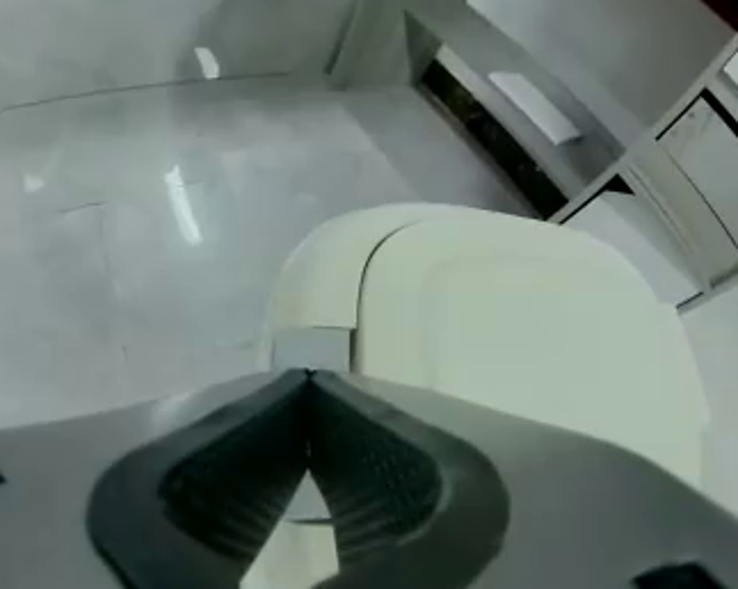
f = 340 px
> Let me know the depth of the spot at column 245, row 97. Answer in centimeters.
71.8 centimeters
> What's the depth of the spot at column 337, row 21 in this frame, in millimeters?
715 millimeters
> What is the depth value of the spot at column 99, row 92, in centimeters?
55.0 centimeters
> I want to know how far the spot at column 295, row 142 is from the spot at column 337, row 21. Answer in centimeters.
37.2 centimeters
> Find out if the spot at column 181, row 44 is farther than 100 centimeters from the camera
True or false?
false
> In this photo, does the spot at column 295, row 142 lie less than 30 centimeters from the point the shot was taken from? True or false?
false
